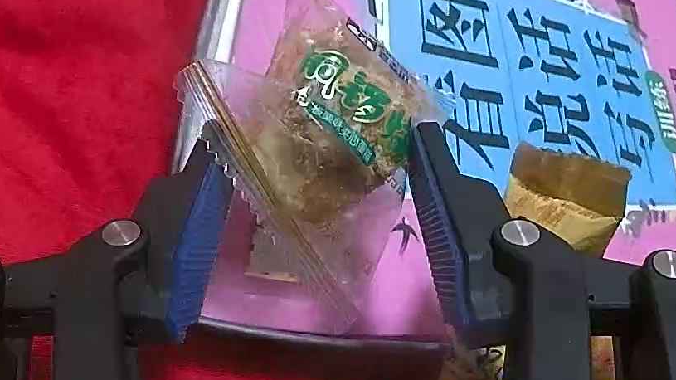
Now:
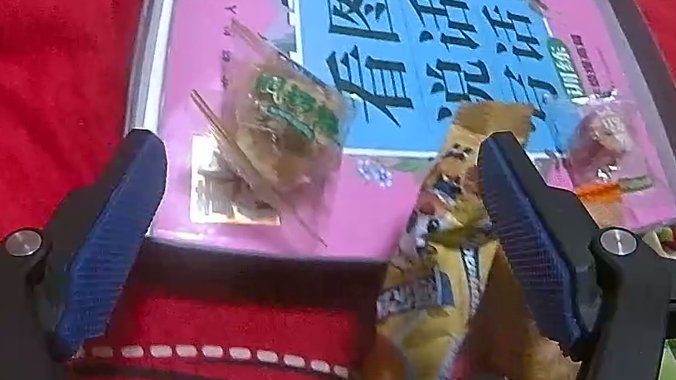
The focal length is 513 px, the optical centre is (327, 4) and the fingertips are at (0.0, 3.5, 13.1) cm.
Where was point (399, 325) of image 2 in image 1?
out of view
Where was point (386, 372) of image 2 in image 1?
out of view
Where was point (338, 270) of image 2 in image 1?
[389, 363]
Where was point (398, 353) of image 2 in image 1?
out of view
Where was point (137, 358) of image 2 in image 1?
out of view
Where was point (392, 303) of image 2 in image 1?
out of view
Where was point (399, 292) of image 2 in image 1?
out of view
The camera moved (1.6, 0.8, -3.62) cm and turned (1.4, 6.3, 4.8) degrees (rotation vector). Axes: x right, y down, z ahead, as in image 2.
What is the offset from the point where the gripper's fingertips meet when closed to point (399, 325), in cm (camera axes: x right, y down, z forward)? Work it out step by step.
In image 1: out of view, so can't triangulate
Depth by eye ~ 12.9 cm
Right of the camera ~ 2.1 cm
Down from the camera ~ 9.5 cm
Offset = (right, down, depth) - fingertips = (2.1, 9.5, 12.9) - (0.0, 3.5, 13.1) = (2.1, 6.0, -0.2) cm
Between the fingers? no
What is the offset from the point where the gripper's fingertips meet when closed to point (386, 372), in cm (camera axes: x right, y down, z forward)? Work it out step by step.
In image 1: out of view, so can't triangulate
Depth by eye ~ 12.4 cm
Right of the camera ~ 1.7 cm
Down from the camera ~ 11.0 cm
Offset = (right, down, depth) - fingertips = (1.7, 11.0, 12.4) - (0.0, 3.5, 13.1) = (1.7, 7.5, -0.7) cm
Between the fingers? no
